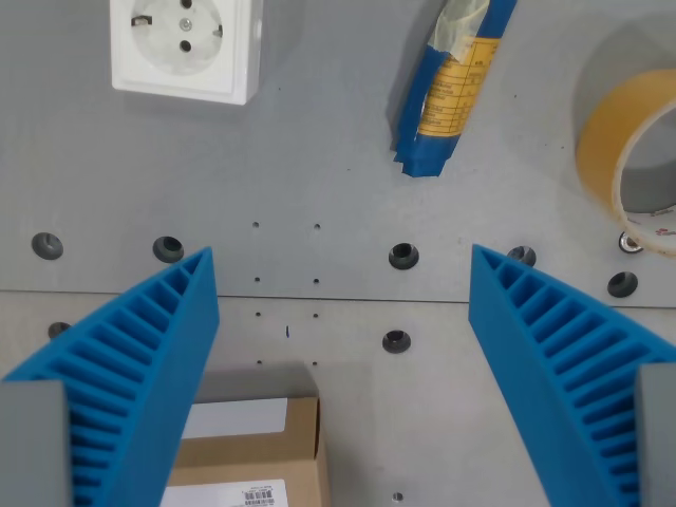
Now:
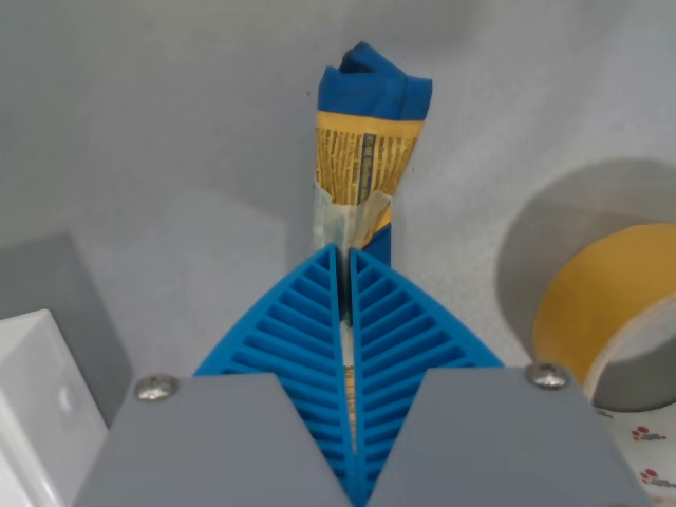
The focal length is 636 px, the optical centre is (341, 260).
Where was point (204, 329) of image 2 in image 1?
[369, 25]
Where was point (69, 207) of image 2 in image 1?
out of view
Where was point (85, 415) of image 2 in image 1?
[258, 54]
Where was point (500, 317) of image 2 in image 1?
[569, 102]
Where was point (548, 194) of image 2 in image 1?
[641, 21]
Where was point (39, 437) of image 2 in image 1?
[250, 38]
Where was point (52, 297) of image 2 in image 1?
out of view
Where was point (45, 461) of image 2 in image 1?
[248, 57]
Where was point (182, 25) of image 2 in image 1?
out of view
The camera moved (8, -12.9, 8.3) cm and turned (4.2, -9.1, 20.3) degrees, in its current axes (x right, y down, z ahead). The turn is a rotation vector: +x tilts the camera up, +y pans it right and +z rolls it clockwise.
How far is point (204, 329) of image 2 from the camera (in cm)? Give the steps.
Match in image 1: (369, 25)
Lens distortion: small
With the camera's turn undone = (369, 25) rotated by (-4.2, 9.1, -20.3) degrees = (393, 61)
Parallax in y = 61 − 329 = -268 px
Pixels from centre = 61 − 260 = -199 px
Depth = (focal length × move down − pixels from centre × move ahead) / parallax = (636 × (-12.9) − (-199) × 8.3) / (-268) = (-8204.4 − (-1651.7)) / (-268) = -6552.7 / (-268) = 24.5 cm
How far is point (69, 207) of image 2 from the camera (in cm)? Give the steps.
Match in image 1: out of view, so can't triangulate
Depth by eye ≈ 22.9 cm
